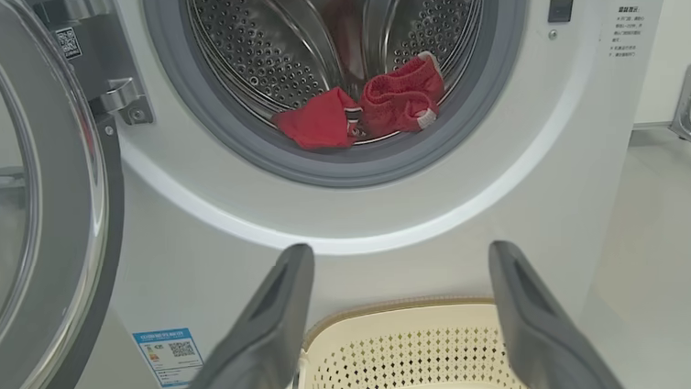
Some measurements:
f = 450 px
Tell me whether point (x=497, y=43) is closer to the camera than point (x=35, y=150). -> No.
Along the viewing direction, how far away is point (x=429, y=310) (centimeters)? Round it. Write numbers in words. -> Fifty centimetres.
Let me know the depth of point (x=379, y=61). Report lengths in centimeters. Round it. Write numbers in words. -> Sixty-seven centimetres.
